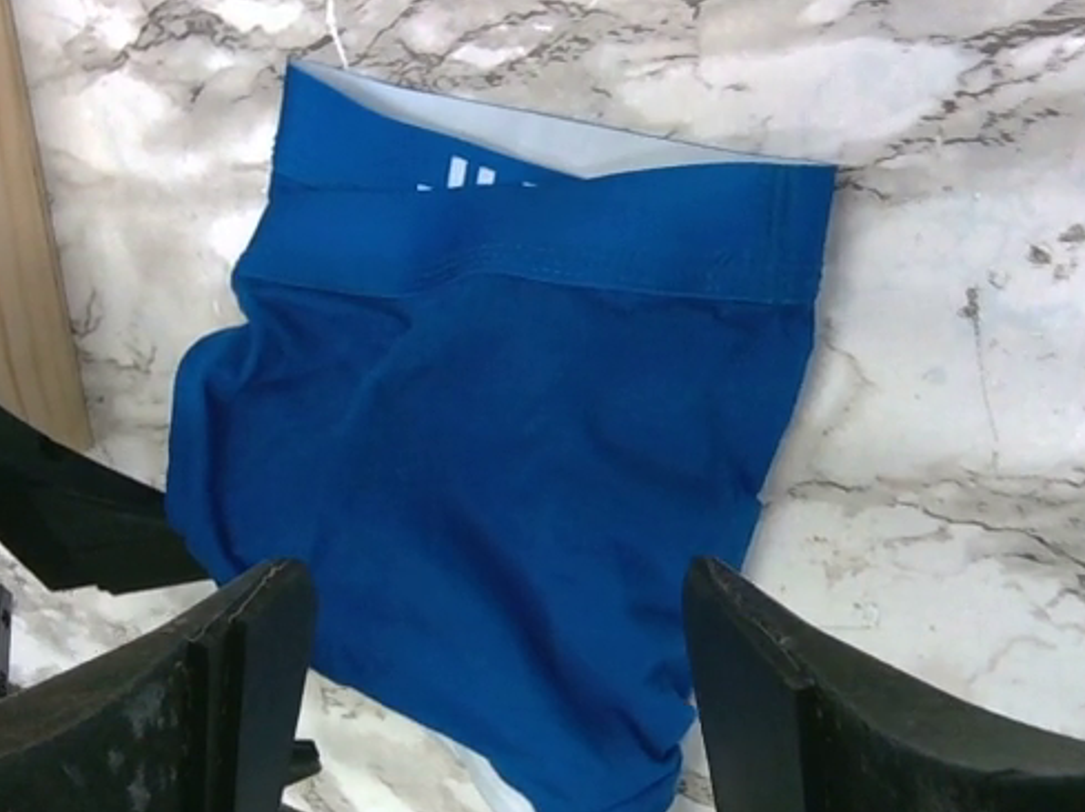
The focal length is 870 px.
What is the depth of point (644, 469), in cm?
21.8
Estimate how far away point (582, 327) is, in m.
0.206
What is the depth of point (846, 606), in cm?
23.3
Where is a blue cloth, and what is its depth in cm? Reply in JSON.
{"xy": [502, 400], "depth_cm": 21.3}
